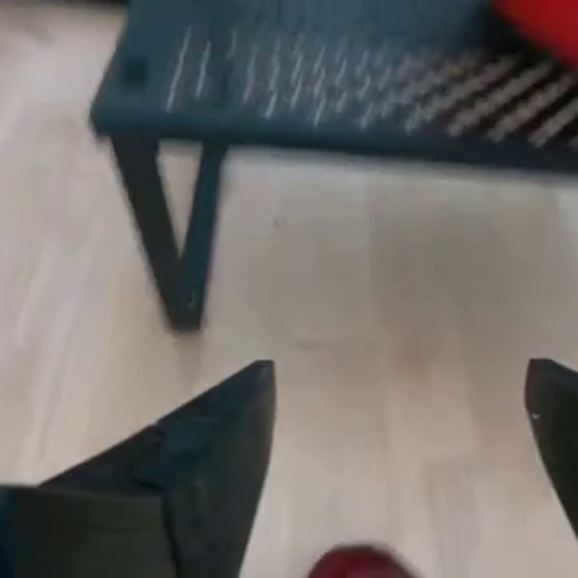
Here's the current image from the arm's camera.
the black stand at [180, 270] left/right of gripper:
left
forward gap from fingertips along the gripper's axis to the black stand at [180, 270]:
0.12 m
